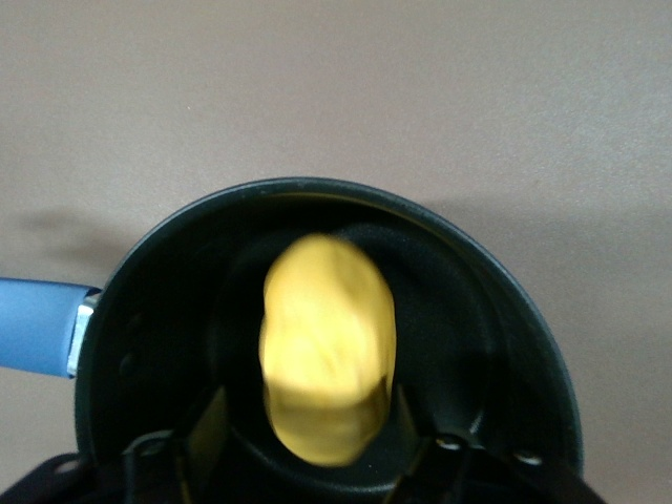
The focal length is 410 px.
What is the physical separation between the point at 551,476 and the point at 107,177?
9.41 inches

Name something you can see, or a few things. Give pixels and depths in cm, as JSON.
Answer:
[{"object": "yellow potato", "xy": [327, 356], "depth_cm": 13.6}]

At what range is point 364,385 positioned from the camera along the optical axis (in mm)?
136

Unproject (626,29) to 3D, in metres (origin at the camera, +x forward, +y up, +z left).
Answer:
(0.175, 0.097, -0.125)

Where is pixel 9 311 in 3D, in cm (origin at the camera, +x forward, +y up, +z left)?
(16.1, -2.3, 13.2)

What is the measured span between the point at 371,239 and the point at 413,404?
80mm

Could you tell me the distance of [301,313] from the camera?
5.39 inches

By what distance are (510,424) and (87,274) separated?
231mm

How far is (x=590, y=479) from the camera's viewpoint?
0.627ft

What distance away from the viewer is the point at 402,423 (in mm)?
142

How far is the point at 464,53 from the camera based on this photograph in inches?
7.34

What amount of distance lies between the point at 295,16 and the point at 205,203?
0.435 ft

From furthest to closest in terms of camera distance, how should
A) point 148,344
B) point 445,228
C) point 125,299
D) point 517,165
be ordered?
point 517,165
point 148,344
point 125,299
point 445,228

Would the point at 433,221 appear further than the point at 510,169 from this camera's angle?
No

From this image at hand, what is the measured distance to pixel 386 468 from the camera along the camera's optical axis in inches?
7.71

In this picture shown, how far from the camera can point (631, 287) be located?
0.182 m

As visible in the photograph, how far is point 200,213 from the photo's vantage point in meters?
0.117

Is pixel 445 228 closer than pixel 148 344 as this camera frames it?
Yes
